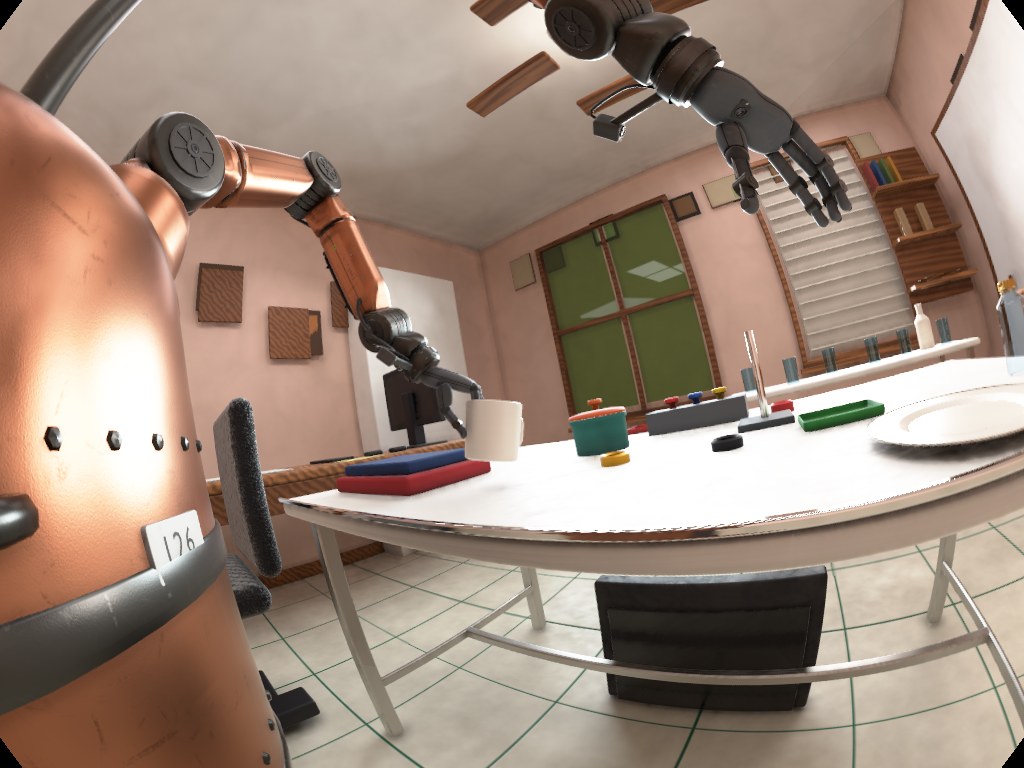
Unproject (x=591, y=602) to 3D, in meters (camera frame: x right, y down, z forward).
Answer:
(0.335, 0.922, 1.374)

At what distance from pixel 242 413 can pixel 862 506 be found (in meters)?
1.017

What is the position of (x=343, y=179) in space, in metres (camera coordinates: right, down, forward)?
(-1.305, -1.584, 2.405)

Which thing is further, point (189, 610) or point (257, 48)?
point (257, 48)

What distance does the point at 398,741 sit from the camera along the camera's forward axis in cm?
65.2

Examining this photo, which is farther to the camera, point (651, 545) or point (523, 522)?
point (523, 522)

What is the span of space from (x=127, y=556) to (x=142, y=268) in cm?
11.6

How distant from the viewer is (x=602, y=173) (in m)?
2.984

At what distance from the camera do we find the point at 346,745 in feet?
2.004

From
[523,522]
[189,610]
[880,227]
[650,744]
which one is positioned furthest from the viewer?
[880,227]

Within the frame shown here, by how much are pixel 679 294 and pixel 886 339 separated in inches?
71.43

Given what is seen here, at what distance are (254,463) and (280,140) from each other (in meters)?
2.275

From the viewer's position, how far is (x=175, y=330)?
13.6 cm

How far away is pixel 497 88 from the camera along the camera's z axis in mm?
1532

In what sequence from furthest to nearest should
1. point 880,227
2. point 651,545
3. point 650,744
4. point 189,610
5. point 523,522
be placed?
point 880,227 → point 650,744 → point 523,522 → point 651,545 → point 189,610

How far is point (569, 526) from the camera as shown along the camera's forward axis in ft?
0.987

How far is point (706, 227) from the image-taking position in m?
2.683

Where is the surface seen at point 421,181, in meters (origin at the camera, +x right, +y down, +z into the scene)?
(-0.741, -1.658, 2.705)

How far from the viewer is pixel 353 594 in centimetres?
175.5

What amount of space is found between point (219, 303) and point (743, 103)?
2718 mm

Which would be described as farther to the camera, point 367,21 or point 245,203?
point 367,21

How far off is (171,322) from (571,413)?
11.369ft

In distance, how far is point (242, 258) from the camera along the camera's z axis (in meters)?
2.091
